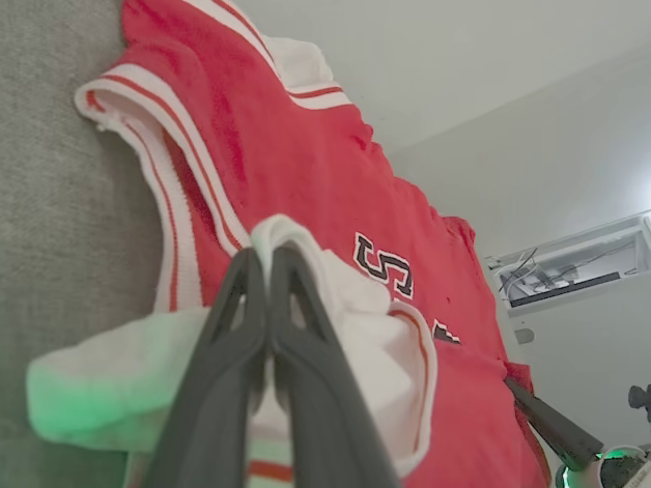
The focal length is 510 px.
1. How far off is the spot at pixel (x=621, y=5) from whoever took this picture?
22.5 in
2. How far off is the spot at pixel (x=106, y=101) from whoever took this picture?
5.3 in
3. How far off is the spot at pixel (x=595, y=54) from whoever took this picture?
26.1 in
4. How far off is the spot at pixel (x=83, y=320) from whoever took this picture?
4.6 in
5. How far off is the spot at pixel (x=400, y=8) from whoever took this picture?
20.3 in
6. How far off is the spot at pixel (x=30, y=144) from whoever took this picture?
4.5 in
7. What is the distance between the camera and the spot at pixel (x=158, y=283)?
5.5 in
